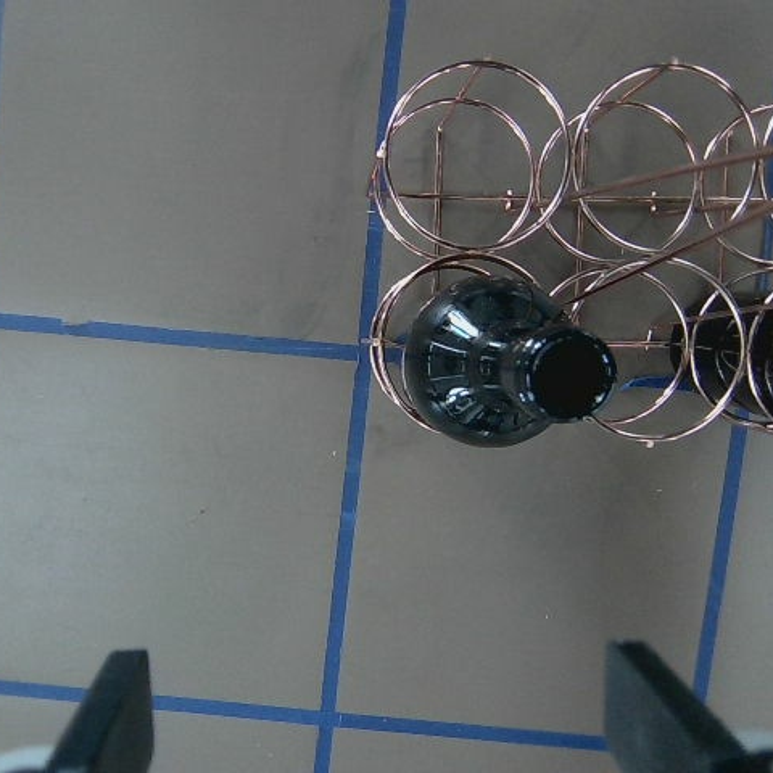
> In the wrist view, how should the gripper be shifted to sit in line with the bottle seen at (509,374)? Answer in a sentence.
Centering the claw on the bottle seen at (509,374) means moving it 47mm to the right and 56mm up.
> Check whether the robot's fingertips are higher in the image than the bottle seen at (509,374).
No.
